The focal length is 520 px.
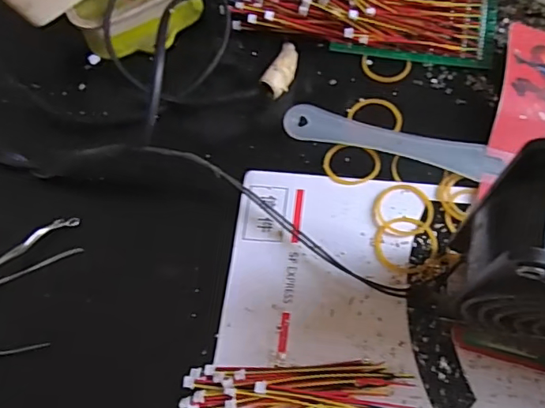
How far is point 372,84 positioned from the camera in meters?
0.311

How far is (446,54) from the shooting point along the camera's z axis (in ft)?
1.020

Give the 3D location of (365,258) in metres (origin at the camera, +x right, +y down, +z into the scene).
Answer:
(0.049, 0.028, 0.261)

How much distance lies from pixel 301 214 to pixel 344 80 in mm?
94

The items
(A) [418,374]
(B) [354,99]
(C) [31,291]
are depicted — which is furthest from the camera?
(B) [354,99]

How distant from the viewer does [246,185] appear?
11.18 inches

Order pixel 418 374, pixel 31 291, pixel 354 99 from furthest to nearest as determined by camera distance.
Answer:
pixel 354 99 → pixel 31 291 → pixel 418 374

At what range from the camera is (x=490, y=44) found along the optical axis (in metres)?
0.308

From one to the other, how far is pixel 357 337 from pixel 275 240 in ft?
0.212

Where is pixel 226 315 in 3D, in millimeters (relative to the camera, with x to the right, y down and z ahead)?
(-21, 54, 258)

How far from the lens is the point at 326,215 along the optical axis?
0.273 m

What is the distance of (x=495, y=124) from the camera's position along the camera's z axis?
274mm

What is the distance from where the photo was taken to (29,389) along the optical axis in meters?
0.258

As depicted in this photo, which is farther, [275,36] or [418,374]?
[275,36]

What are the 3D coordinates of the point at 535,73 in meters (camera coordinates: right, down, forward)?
(0.150, -0.074, 0.281)

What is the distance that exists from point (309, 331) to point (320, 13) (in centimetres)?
19.6

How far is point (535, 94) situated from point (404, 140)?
0.247ft

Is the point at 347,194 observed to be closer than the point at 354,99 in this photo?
Yes

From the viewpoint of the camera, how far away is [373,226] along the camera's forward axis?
0.267 meters

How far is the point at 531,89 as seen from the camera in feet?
0.905

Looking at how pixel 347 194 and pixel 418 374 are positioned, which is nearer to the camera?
pixel 418 374

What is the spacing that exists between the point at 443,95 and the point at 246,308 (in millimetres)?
170

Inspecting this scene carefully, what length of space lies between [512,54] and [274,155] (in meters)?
0.148
